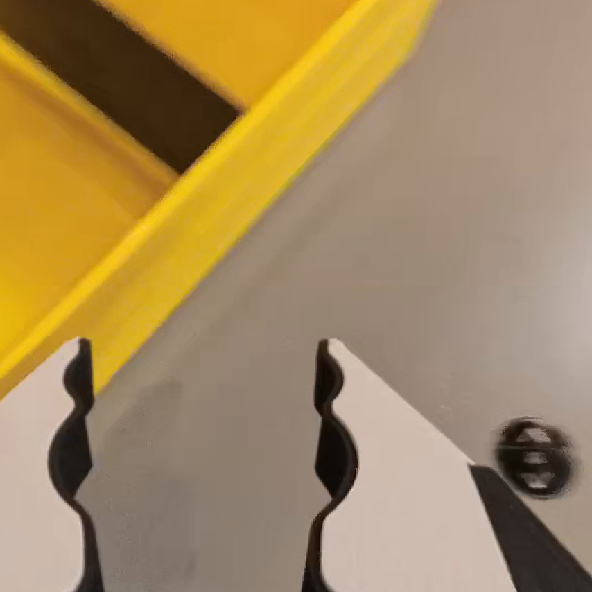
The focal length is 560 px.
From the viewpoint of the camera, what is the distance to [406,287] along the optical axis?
27.5cm

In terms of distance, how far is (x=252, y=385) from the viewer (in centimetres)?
24.4

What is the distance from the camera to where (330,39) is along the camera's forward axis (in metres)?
0.194

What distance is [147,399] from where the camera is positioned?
0.234 meters

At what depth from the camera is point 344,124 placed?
0.998ft

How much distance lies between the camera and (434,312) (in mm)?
272

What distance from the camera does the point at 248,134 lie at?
6.90 inches

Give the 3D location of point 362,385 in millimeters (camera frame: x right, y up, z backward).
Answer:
(13, -19, -115)

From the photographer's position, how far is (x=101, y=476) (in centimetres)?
21.6

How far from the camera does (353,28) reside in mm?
202

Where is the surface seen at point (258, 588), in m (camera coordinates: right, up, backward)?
(-0.015, -0.118, -0.207)
